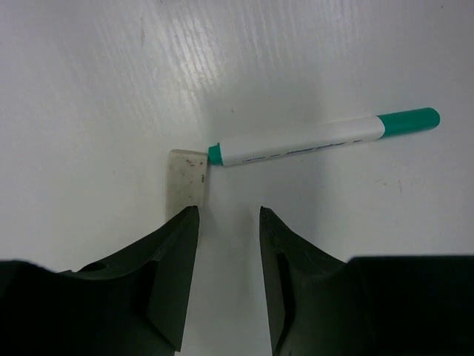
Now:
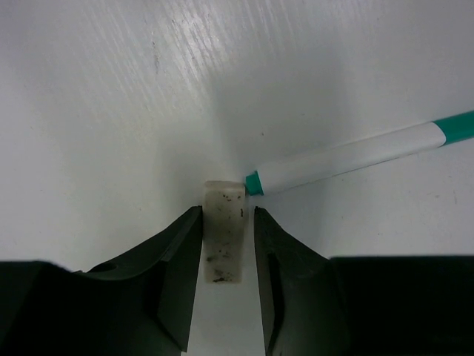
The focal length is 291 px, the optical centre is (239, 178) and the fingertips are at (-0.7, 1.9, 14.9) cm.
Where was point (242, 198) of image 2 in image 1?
[204, 164]
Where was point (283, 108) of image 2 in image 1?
[250, 89]
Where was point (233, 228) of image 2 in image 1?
[194, 193]
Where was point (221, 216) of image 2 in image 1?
[184, 181]
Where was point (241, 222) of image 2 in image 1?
[202, 187]
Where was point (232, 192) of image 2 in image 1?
[195, 158]
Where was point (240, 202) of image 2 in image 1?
[202, 168]
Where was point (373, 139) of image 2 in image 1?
[326, 124]
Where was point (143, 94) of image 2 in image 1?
[127, 64]
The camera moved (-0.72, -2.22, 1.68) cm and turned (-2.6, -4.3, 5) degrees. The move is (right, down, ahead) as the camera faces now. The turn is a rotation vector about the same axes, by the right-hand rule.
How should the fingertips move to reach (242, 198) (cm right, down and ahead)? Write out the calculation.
Match in image 1: (204, 164)
Lens distortion: small
With the camera's turn undone = (204, 164) rotated by (2.6, 4.3, -5) degrees = (224, 153)
Disparity in y = 153 - 198 = -45 px
Pixels from centre = 153 - 178 = -25 px
Depth = (focal length · move down - pixels from centre · move ahead) / disparity = (291 · (-2.22) - (-25) · 1.68) / (-45) = (-646.02 - (-42)) / (-45) = -604.02 / (-45) = 13.4 cm
Right of the camera = (x - centre x) · depth / focal length = (242 - 239) · 13.4 / 291 = 0.1 cm
Down from the camera = (y - centre y) · depth / focal length = (198 - 178) · 13.4 / 291 = 0.9 cm
Offset = (right, down, depth) - fingertips = (0.1, 0.9, 13.4) - (-0.7, 1.9, 14.9) = (0.8, -1.0, -1.5) cm
Would closing now pinch that exact spot? maybe
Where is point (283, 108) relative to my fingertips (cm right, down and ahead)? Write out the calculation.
Match in image 1: (250, 89)
Lens distortion: small
With the camera's turn undone = (250, 89) rotated by (2.6, 4.3, -5) degrees = (264, 72)
Disparity in y = 72 - 108 = -36 px
Pixels from centre = 72 - 178 = -106 px
Depth = (focal length · move down - pixels from centre · move ahead) / disparity = (291 · (-2.22) - (-106) · 1.68) / (-36) = (-646.02 - (-178.08)) / (-36) = -467.94 / (-36) = 13.0 cm
Right of the camera = (x - centre x) · depth / focal length = (283 - 239) · 13.0 / 291 = 2.0 cm
Down from the camera = (y - centre y) · depth / focal length = (108 - 178) · 13.0 / 291 = -3.1 cm
Offset = (right, down, depth) - fingertips = (2.0, -3.1, 13.0) - (-0.7, 1.9, 14.9) = (2.7, -5.0, -1.9) cm
Would closing now pinch that exact spot? no
